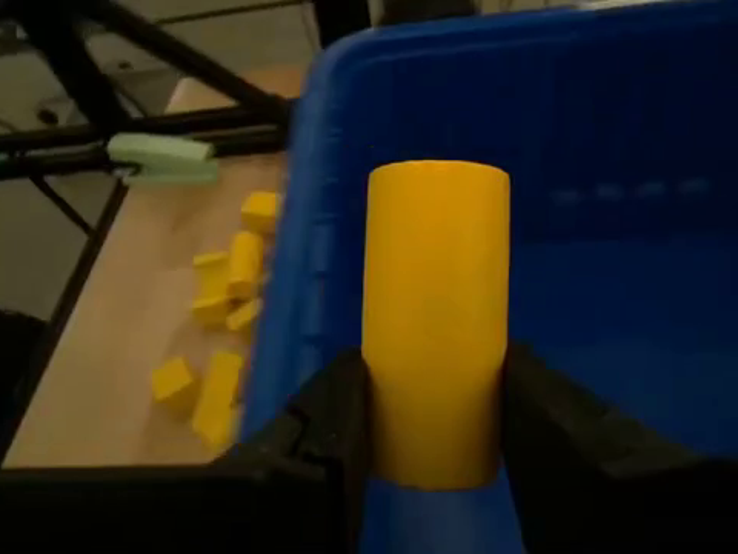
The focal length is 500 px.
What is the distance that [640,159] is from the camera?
14.22 inches

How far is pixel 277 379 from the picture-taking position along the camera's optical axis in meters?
0.187

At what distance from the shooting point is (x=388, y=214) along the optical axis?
10.1 cm

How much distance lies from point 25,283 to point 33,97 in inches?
29.34

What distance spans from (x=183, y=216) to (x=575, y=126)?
0.403 m

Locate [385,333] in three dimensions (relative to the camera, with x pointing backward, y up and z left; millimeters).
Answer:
(-97, -11, -3)

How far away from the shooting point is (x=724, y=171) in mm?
363

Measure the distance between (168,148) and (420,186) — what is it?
1.718 feet

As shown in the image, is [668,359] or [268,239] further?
[268,239]

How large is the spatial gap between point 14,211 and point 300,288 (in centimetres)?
199.0

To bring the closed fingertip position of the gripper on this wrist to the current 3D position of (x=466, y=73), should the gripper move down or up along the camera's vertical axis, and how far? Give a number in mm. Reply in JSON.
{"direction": "up", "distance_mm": 148}

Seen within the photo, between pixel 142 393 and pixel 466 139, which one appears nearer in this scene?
pixel 466 139

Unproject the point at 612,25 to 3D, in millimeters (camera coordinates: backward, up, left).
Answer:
(-291, 148, -144)

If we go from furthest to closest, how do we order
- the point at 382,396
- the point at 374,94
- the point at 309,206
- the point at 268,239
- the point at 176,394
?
the point at 268,239 → the point at 176,394 → the point at 374,94 → the point at 309,206 → the point at 382,396

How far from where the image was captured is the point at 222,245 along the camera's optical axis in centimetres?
51.3

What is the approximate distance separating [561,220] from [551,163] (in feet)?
0.209

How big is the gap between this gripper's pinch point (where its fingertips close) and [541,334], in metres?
0.310

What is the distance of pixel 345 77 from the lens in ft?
0.992

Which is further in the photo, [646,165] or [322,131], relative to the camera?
[646,165]

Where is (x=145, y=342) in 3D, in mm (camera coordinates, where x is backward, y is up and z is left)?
(-457, -59, 203)

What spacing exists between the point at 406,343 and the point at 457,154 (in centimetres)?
29.5

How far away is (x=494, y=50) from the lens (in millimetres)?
304

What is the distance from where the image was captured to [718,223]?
1.325 ft

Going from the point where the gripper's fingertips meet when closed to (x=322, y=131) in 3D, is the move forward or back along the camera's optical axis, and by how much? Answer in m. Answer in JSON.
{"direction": "forward", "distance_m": 0.161}

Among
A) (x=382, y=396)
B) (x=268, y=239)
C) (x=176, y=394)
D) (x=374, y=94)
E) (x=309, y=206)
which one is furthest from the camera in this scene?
(x=268, y=239)

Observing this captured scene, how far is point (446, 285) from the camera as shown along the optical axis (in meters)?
0.095

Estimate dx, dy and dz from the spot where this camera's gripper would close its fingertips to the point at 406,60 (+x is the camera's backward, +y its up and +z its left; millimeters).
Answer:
(-203, 154, -11)
